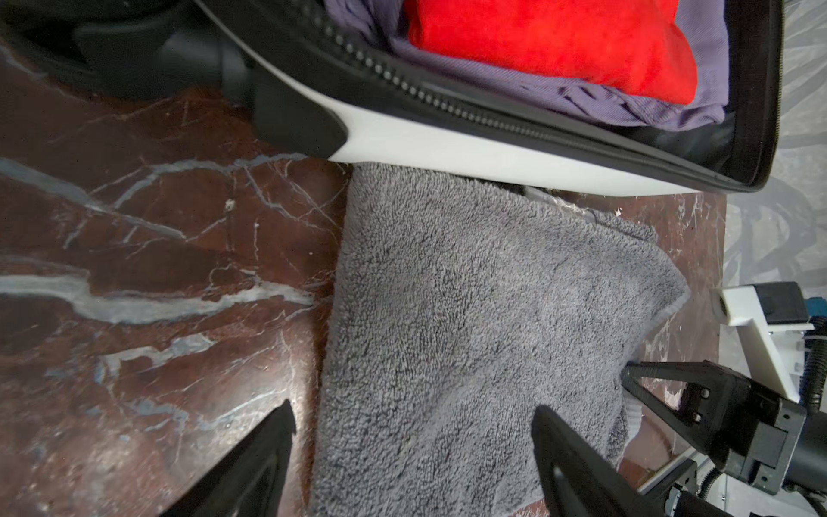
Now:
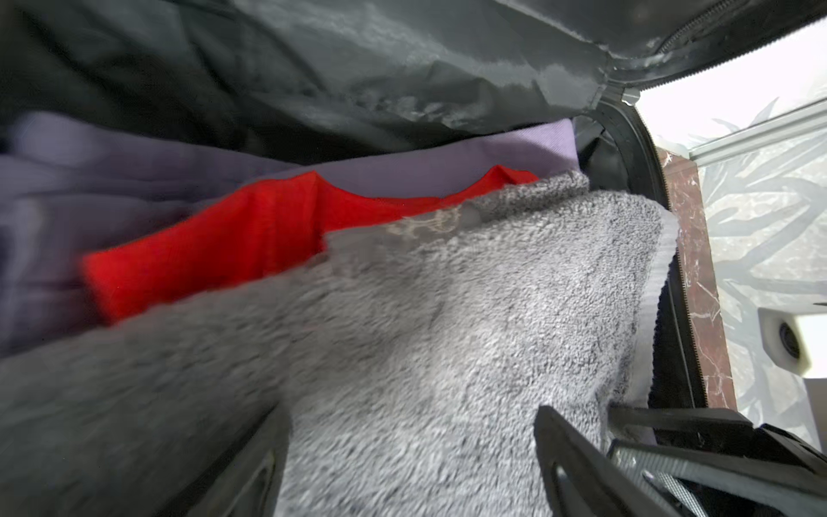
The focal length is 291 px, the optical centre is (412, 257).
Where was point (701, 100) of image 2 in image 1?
out of view
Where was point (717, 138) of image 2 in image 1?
out of view
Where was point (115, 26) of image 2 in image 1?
out of view
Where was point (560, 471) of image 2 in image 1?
on the gripper
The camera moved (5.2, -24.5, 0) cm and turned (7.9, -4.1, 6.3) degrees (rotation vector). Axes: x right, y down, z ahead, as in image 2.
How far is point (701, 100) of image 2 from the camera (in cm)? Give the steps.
Match in image 1: out of view, so can't triangulate
Estimated depth ≈ 44.3 cm
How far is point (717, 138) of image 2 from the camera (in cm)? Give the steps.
Match in image 1: out of view, so can't triangulate
Estimated depth ≈ 54.8 cm
